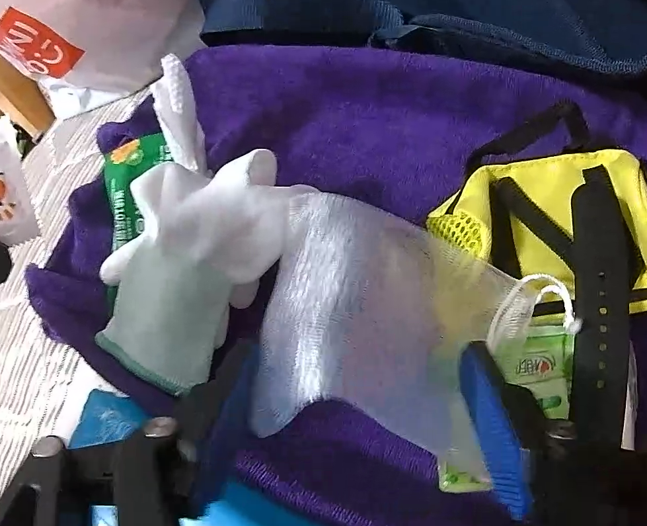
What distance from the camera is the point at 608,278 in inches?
4.56

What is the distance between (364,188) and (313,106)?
70 mm

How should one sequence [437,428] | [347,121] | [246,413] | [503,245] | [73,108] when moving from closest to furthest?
[246,413]
[437,428]
[503,245]
[347,121]
[73,108]

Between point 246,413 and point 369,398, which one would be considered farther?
point 369,398

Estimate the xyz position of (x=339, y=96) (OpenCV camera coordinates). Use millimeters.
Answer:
(8, -96, 223)

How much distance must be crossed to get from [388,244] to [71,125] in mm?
404

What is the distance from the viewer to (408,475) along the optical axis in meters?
0.138

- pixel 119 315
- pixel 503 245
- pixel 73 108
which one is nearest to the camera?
pixel 503 245

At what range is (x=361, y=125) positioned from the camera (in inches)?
8.58

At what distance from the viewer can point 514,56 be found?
0.507 ft

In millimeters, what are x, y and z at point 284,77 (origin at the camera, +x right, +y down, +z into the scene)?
(-26, -113, 231)

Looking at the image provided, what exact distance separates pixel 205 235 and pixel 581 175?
0.160 meters

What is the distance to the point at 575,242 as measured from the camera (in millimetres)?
125

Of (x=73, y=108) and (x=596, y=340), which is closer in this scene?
(x=596, y=340)

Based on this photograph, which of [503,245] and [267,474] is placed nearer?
[267,474]

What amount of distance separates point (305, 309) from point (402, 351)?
0.118 ft

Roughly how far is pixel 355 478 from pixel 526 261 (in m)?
0.107

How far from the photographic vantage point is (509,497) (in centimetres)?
6.7

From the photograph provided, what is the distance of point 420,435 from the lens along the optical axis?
0.125 meters

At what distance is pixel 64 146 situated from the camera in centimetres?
35.1

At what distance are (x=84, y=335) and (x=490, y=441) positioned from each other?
193mm

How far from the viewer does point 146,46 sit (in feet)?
0.976

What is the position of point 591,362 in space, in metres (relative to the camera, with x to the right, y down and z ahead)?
(0.087, 0.034, 0.110)
